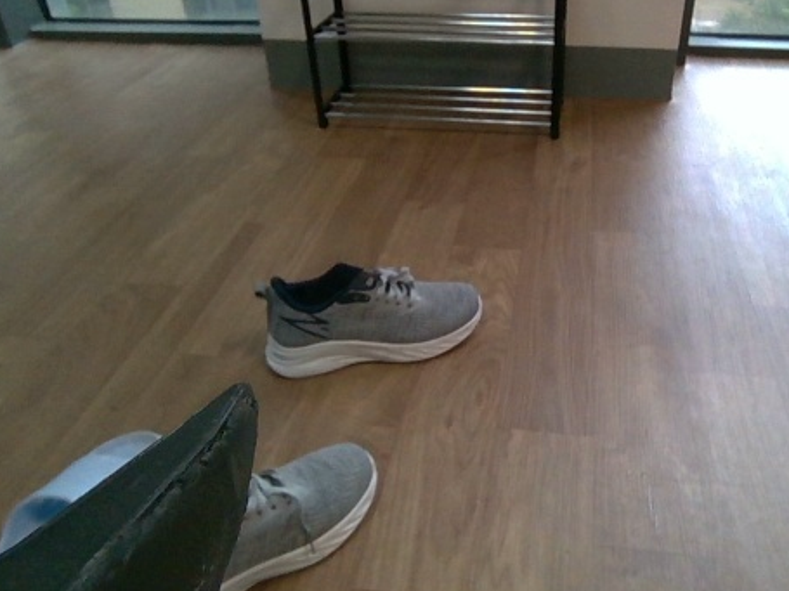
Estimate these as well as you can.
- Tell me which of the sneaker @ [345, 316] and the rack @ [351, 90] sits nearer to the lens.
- the sneaker
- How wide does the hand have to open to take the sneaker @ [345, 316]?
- 10.9 cm
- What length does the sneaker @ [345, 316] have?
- 26.5 cm
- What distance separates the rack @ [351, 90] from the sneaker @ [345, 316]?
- 98.3 cm
